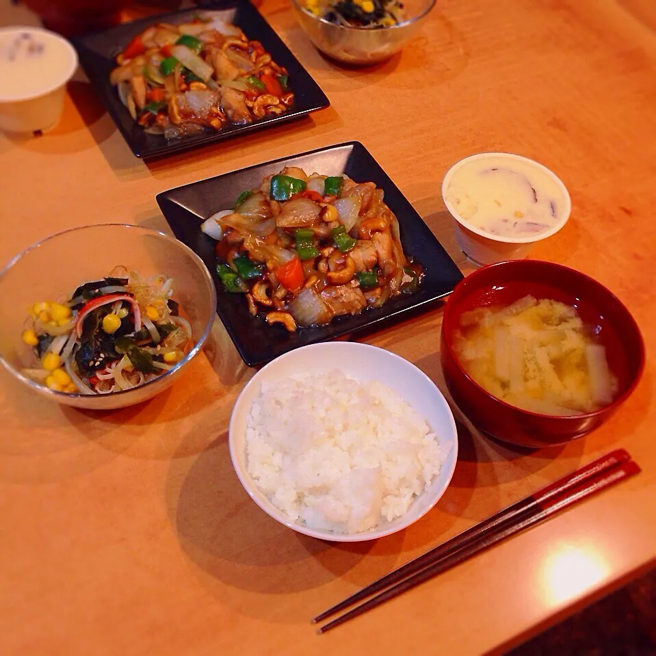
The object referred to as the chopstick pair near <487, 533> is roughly 20.3 cm long.
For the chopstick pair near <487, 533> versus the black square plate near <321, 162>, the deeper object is the black square plate.
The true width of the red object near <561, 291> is 11.4 cm.
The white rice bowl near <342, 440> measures 12.6 cm across.
